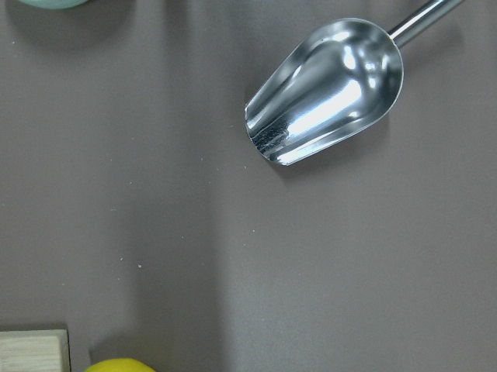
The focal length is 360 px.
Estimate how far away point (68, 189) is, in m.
0.359
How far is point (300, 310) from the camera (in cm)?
34.9
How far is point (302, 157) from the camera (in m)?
0.334
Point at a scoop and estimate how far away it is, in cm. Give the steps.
Pixel: (326, 92)
Edge pixels: (315, 31), (392, 107)
Size in the image = √((392 − 315)² + (107 − 31)²) = 108 px
Physical size ≈ 9.6 cm
Distance from the camera = focal length × physical size / size in the image = 360 × 9.6 / 108 = 32.0 cm
